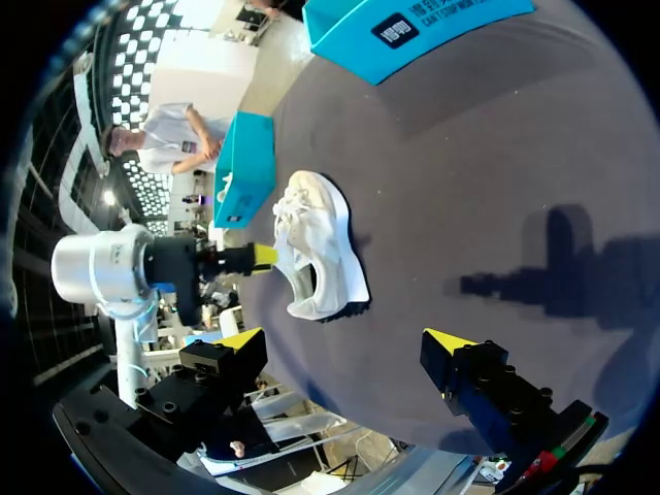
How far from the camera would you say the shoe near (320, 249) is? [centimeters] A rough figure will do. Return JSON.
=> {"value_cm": 32}
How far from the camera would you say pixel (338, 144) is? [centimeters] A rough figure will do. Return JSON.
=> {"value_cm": 38}
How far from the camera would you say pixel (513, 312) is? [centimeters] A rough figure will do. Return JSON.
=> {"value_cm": 18}
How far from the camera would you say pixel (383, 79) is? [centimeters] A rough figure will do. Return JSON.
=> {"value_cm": 29}
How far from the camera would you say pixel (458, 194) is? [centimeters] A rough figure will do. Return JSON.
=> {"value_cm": 23}
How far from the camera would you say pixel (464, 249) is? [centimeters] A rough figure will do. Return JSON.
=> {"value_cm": 23}
